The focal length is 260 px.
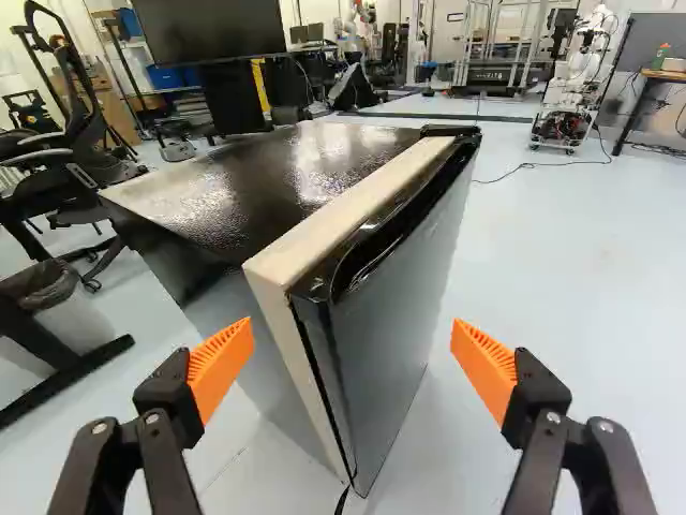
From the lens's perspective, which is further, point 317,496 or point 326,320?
point 317,496

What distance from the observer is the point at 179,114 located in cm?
410.1

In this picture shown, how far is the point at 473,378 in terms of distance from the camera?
151 millimetres

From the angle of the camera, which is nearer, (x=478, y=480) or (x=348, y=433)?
(x=348, y=433)

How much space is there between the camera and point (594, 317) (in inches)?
42.54

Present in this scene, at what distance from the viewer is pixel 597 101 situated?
2338mm

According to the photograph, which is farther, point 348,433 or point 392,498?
point 392,498

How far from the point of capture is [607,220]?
63.86 inches

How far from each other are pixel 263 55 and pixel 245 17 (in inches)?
15.59

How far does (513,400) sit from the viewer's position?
0.371 ft

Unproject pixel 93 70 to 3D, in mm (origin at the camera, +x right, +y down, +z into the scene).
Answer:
(-3753, -2852, 3527)

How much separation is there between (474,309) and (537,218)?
1.026 meters

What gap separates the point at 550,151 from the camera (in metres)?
2.621

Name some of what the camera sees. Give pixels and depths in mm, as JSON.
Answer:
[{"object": "pale strip", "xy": [329, 220], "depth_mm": 250}]

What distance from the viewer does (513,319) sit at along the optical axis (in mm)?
1085

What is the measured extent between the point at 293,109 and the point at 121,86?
9.121ft

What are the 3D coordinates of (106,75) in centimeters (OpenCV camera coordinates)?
(-372.2, -289.5, 371.1)

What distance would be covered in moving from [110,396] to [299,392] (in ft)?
3.376
